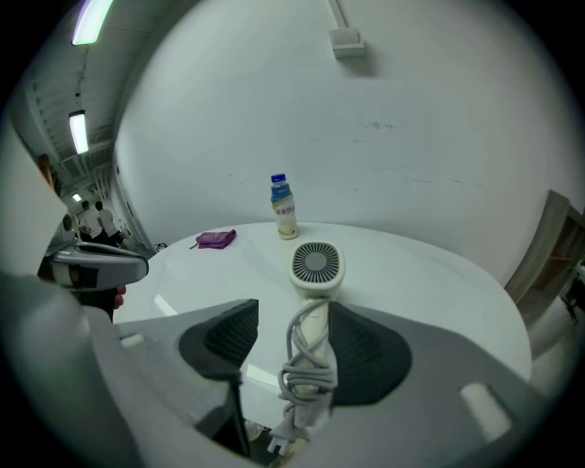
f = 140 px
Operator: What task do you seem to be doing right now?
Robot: I seem to be using my gripper to pick up or put down a hair dryer on a white table.
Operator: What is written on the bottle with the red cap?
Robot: The bottle's cap is blue, not red.
Operator: Camera-to-hair dryer at (316, 267) range? I need it in cm.
Robot: 15.8cm
Operator: Kindly provide the distance between the surface at (268, 132) and the hair dryer at (316, 267). I need it in cm.
Robot: 49.0cm
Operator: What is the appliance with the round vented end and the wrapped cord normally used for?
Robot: It is normally used to dry hair by blowing warm air.
Operator: I want the depth gap: how far behind the surface at (237, 322) is the surface at (219, 132)? I need it in cm.
Robot: 40.8cm
